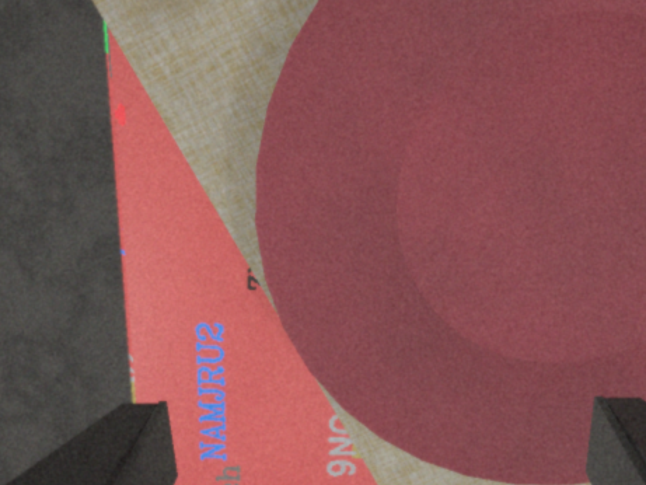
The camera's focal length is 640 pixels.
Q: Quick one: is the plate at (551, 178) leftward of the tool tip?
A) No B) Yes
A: A
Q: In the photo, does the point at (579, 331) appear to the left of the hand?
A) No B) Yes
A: A
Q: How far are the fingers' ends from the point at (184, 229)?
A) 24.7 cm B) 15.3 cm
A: B
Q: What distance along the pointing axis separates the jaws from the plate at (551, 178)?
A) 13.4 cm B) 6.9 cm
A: A
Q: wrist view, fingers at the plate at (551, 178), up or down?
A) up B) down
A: A
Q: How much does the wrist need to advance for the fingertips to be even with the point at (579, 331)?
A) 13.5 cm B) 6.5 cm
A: A
